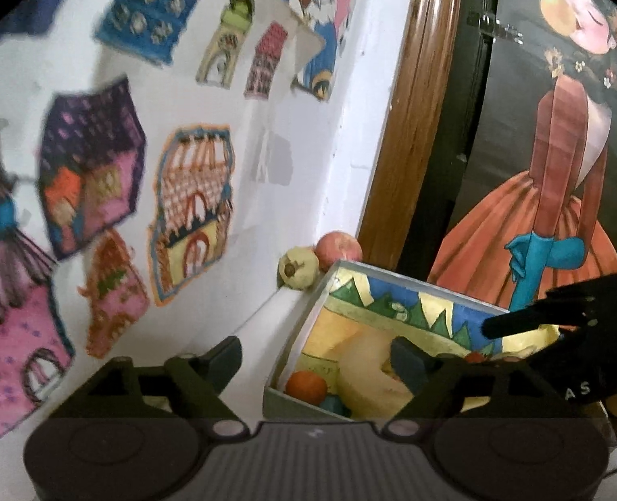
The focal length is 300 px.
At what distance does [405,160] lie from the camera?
425 millimetres

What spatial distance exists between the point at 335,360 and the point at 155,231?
0.197 m

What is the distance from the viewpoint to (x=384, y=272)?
39.7 cm

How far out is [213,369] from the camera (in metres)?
0.108

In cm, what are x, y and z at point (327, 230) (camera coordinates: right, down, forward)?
(3.2, -3.4, 49.8)

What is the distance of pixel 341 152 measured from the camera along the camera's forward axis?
45.4 centimetres

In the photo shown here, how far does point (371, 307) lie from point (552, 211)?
56.6 cm

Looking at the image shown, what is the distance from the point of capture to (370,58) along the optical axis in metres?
0.394

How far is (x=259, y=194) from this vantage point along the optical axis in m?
0.259

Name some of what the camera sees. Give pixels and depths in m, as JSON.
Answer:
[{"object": "painted panel", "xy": [555, 169], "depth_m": 0.511}, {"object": "red apple", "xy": [338, 248], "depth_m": 0.418}, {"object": "banana", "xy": [365, 372], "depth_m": 0.195}, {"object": "orange", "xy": [307, 385], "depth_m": 0.202}, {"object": "pale green fruit", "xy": [298, 267], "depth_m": 0.358}]

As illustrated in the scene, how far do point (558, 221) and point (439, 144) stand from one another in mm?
362

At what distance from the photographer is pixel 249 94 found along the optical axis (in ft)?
0.615

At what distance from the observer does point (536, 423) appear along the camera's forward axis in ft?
0.149

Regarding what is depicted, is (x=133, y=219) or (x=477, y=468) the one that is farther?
(x=133, y=219)

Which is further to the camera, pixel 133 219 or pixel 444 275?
pixel 444 275

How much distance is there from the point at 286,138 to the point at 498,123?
0.541m

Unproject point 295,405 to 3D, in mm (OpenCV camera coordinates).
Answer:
(-9, 100, 176)

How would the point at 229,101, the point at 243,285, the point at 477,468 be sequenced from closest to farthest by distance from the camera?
the point at 477,468 → the point at 229,101 → the point at 243,285
